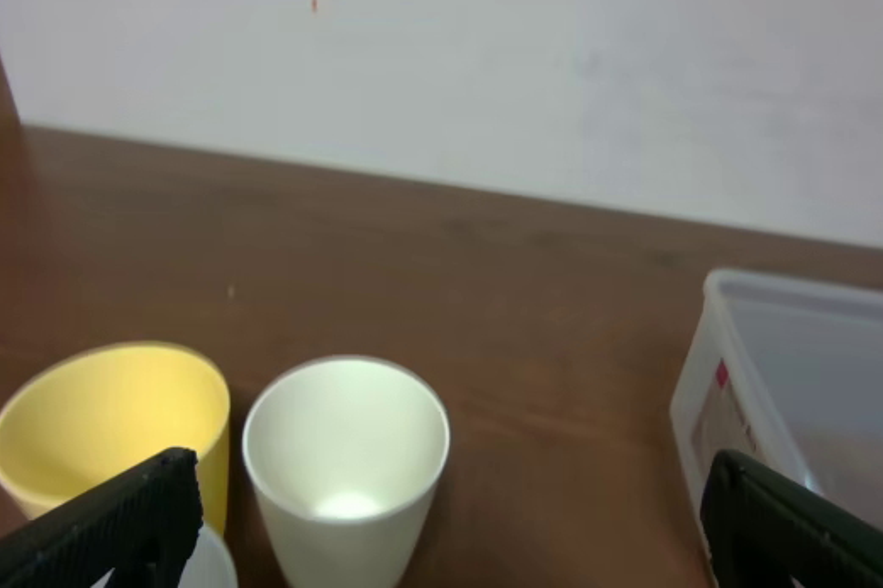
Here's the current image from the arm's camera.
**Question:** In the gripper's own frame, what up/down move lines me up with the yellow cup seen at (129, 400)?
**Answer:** Down by 7.7 centimetres

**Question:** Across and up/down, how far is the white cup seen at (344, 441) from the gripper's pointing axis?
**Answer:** Left by 4.5 centimetres / down by 10.3 centimetres

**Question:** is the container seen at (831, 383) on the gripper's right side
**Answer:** Yep

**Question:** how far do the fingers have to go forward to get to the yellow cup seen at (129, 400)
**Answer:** 11.9 centimetres

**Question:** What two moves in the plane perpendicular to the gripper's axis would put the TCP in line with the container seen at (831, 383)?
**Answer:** Right by 23.4 centimetres / down by 12.8 centimetres

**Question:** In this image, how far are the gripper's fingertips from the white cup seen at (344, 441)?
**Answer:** 16.7 centimetres

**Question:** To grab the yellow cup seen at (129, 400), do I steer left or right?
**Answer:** Left

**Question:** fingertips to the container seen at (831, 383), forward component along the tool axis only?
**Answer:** 20.0 centimetres

